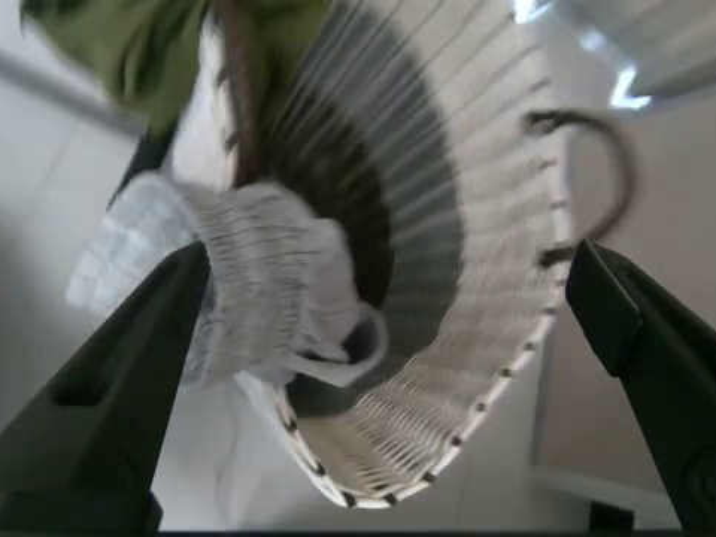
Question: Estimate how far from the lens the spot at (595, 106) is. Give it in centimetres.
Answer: Around 123.7 cm

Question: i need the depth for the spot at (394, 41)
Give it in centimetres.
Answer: Around 56.9 cm

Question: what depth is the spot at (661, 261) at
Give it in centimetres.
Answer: Around 93.3 cm

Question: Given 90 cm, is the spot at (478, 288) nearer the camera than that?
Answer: Yes

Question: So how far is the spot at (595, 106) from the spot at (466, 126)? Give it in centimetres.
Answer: Around 89.6 cm

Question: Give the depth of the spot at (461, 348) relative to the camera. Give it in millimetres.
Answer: Around 470 mm

